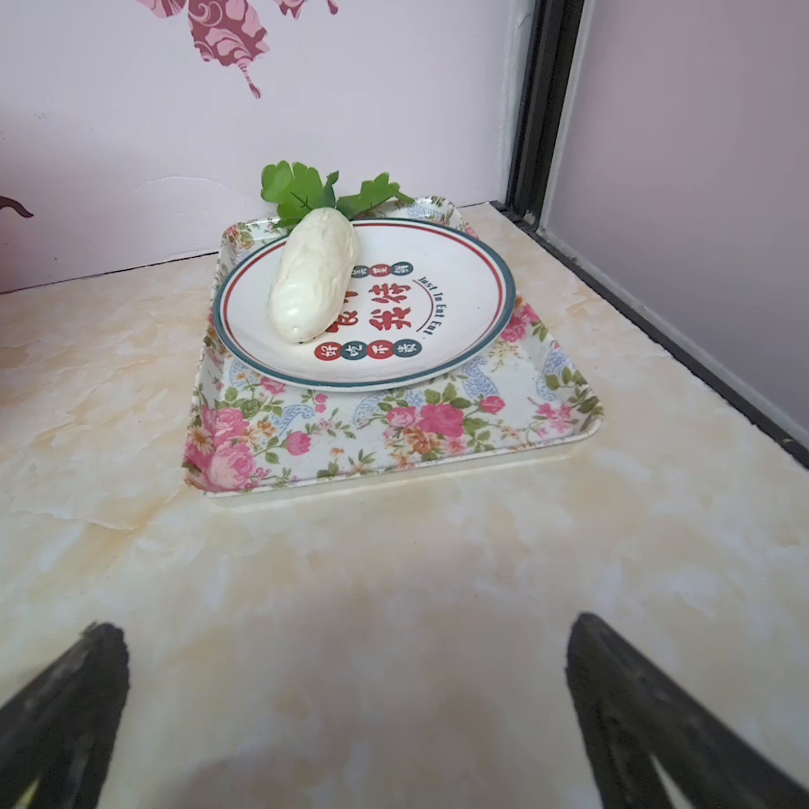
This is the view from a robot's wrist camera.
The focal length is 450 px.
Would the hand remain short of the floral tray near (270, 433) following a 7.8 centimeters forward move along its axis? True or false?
true
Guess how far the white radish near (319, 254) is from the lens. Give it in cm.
about 29.8 centimeters
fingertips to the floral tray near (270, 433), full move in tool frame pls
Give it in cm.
4.6 centimeters to the left, then 5.1 centimeters down, then 16.2 centimeters forward
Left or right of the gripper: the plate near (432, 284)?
right
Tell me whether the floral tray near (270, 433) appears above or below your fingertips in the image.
above
